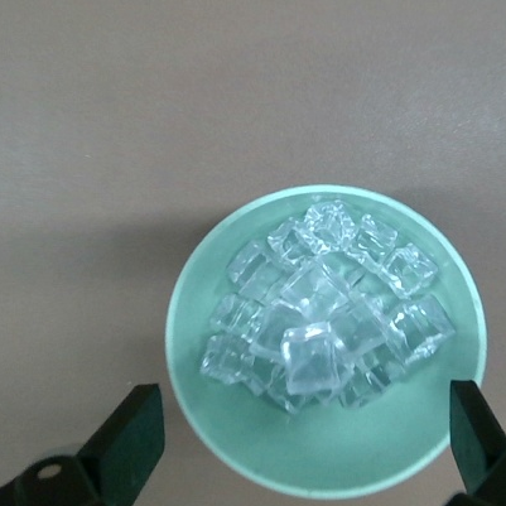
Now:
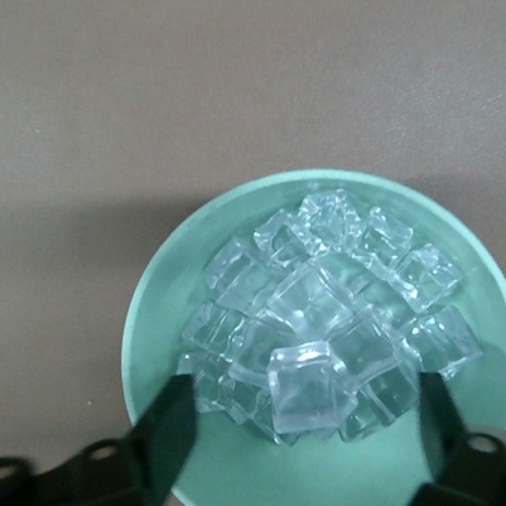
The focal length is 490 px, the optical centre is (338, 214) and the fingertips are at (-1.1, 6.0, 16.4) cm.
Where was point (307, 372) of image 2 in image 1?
[312, 345]
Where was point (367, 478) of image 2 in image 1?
[363, 436]
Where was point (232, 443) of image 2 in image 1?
[251, 410]
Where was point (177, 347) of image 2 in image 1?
[206, 331]
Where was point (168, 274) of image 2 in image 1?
[200, 271]
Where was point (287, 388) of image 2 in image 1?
[297, 360]
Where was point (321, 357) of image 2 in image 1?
[323, 333]
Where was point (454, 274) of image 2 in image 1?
[431, 267]
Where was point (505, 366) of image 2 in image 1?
[471, 341]
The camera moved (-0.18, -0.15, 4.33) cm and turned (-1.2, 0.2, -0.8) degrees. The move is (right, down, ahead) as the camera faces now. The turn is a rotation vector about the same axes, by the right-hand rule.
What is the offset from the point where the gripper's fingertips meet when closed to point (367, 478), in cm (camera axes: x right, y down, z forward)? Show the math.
Match in image 1: (363, 436)
Lens distortion: small
Without the rotation = (363, 436) rotated by (1.2, -0.2, 0.8) degrees = (358, 424)
Parallax in y = 424 − 478 = -54 px
Pixels from centre = 424 − 214 = 210 px
Depth = (focal length × move down − pixels from centre × move ahead) ÷ parallax = (490 × (-0.15) − 210 × 4.33) ÷ (-54) = (-73.5 − 909.3) ÷ (-54) = -982.8 ÷ (-54) = 18.2 cm
Right of the camera = (x − centre x) × depth ÷ focal length = (367 − 338) × 18.2 ÷ 490 = 1.1 cm
Down from the camera = (y − centre y) × depth ÷ focal length = (478 − 214) × 18.2 ÷ 490 = 9.8 cm
From the fingertips = (right, down, depth) − fingertips = (1.1, 9.8, 18.2) − (-1.1, 6.0, 16.4) = (2.2, 3.8, 1.8) cm
Between the fingers? no
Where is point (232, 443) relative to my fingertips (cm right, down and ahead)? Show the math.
Match in image 1: (251, 410)
Lens distortion: small
Without the rotation = (251, 410) rotated by (1.2, -0.2, 0.8) degrees = (247, 397)
Parallax in y = 397 − 443 = -46 px
Pixels from centre = 397 − 214 = 183 px
Depth = (focal length × move down − pixels from centre × move ahead) ÷ parallax = (490 × (-0.15) − 183 × 4.33) ÷ (-46) = (-73.5 − 792.39) ÷ (-46) = -865.89 ÷ (-46) = 18.8 cm
Right of the camera = (x − centre x) × depth ÷ focal length = (232 − 338) × 18.8 ÷ 490 = -4.1 cm
Down from the camera = (y − centre y) × depth ÷ focal length = (443 − 214) × 18.8 ÷ 490 = 8.8 cm
From the fingertips = (right, down, depth) − fingertips = (-4.1, 8.8, 18.8) − (-1.1, 6.0, 16.4) = (-3.0, 2.8, 2.4) cm
Between the fingers? no
